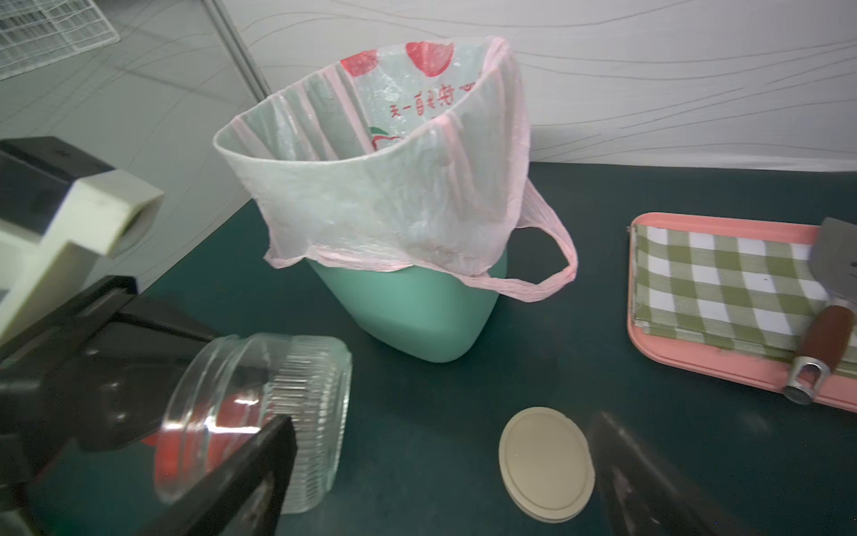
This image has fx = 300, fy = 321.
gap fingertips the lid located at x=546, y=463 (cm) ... 22.5
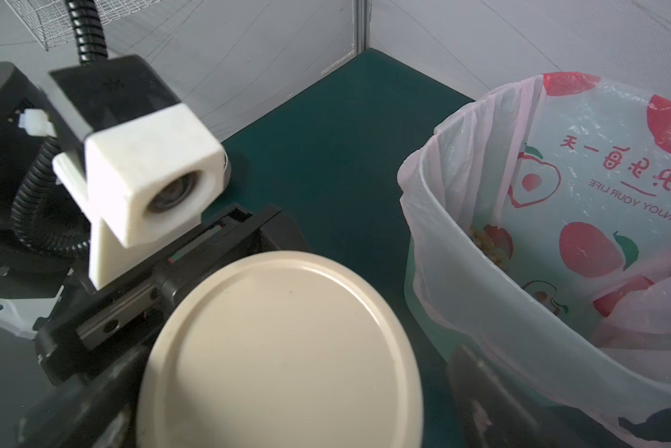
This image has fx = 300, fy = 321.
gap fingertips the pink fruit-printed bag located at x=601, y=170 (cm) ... 34.9
